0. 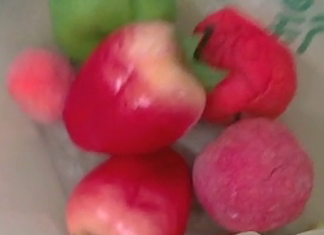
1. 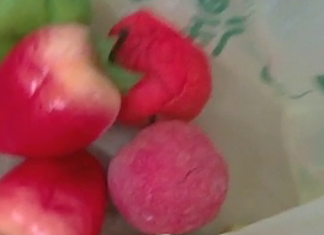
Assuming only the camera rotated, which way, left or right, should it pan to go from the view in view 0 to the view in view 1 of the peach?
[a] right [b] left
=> [a]
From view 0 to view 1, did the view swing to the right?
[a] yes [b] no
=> [a]
